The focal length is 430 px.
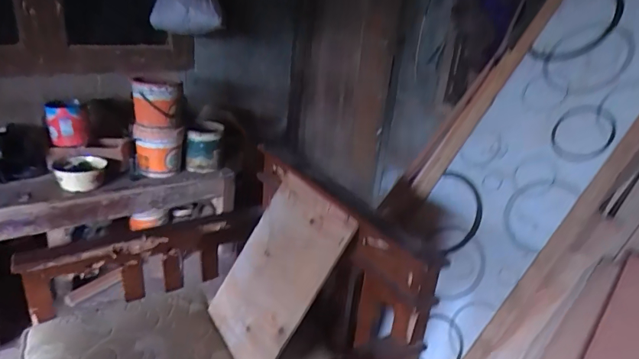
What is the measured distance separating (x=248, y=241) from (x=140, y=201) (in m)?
0.735

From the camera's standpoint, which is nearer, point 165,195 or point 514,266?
point 514,266

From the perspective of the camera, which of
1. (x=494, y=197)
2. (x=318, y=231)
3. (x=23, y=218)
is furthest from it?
(x=23, y=218)

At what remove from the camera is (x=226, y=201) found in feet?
6.326

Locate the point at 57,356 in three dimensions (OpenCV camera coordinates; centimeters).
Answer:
(-55.7, 37.7, 91.5)

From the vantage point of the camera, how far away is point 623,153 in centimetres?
91.3

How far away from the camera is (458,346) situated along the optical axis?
101.3 centimetres

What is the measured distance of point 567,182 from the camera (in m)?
0.970

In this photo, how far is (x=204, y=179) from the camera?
5.834 ft

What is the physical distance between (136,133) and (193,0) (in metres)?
0.601

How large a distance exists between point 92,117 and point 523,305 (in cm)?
174.6

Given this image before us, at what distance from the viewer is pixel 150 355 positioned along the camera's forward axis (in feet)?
3.226

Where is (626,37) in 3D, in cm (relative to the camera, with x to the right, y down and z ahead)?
(70.6, -32.8, 98.9)

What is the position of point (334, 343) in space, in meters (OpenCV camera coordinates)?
(0.036, 0.401, 1.050)

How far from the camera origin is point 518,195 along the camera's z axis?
3.417 feet

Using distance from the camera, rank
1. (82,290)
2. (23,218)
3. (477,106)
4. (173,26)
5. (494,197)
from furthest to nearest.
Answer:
1. (173,26)
2. (82,290)
3. (23,218)
4. (477,106)
5. (494,197)

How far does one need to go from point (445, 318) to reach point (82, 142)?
1394 mm

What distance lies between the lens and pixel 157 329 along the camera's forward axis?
1.046 m

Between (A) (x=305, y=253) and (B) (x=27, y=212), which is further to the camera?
(B) (x=27, y=212)

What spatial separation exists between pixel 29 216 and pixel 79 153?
0.290m

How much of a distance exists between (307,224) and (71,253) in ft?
1.824

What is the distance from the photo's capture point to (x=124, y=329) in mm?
1050

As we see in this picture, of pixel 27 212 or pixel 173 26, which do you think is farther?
pixel 173 26
